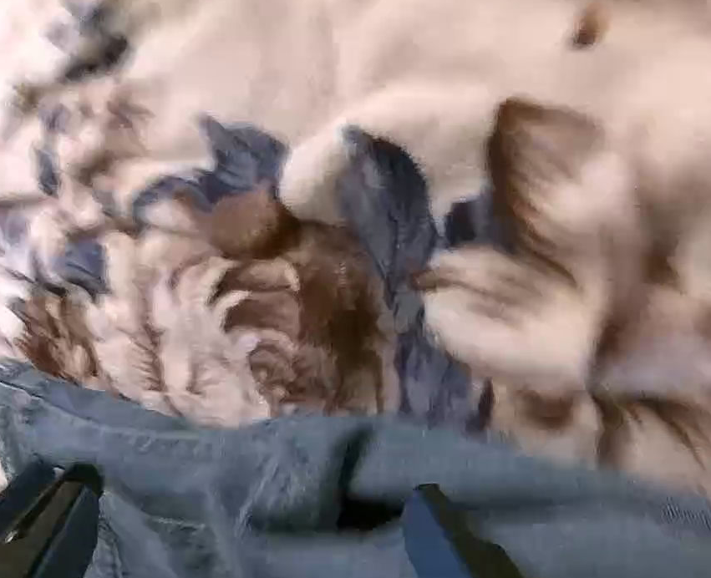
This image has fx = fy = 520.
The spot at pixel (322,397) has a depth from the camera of 15.5 cm.
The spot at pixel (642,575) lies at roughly 9.5 cm from the camera.
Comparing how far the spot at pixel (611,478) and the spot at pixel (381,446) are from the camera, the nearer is the spot at pixel (611,478).
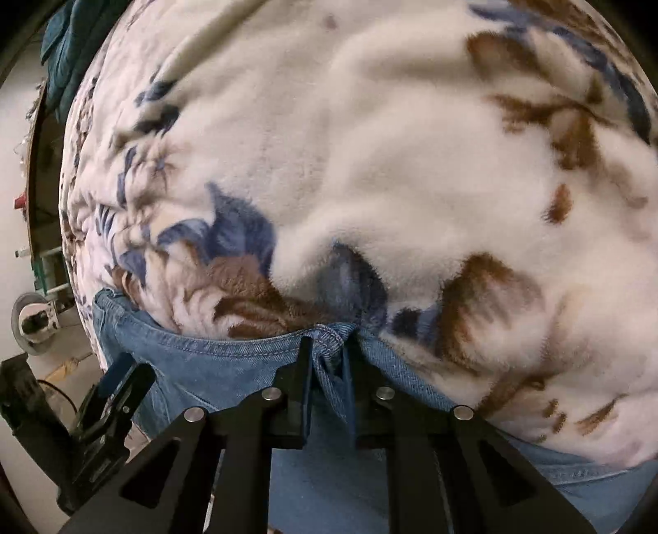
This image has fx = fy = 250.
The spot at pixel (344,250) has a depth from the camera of 8.7 cm.
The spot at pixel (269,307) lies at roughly 11.1 cm from the camera.
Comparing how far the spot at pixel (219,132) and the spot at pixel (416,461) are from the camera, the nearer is the spot at pixel (416,461).
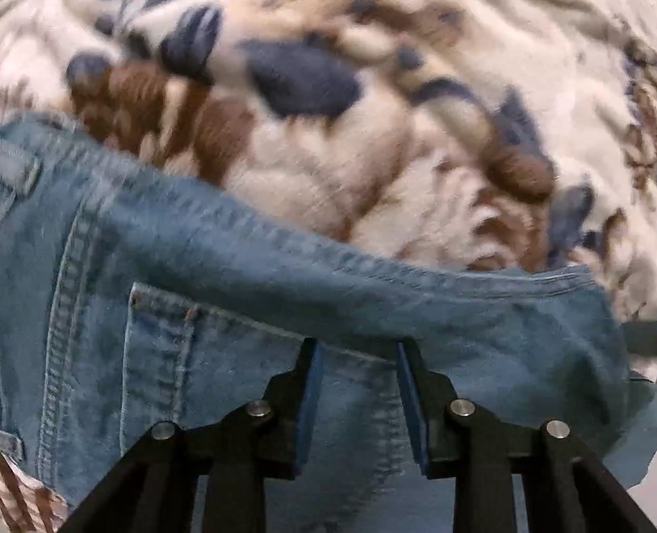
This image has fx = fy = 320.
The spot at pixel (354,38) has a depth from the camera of 11.9 cm.
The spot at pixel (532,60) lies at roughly 13.9 cm from the camera.
